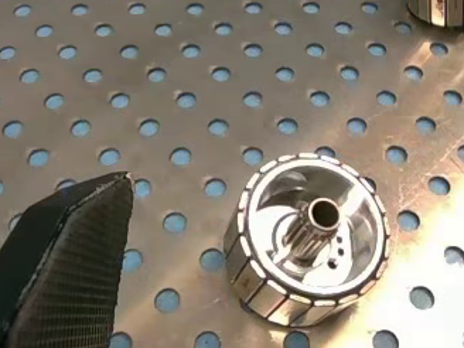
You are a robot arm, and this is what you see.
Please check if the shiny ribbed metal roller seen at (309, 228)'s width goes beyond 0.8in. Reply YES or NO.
YES

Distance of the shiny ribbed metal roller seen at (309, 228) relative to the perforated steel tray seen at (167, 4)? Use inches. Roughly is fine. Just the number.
5

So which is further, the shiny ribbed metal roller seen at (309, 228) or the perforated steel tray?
perforated steel tray

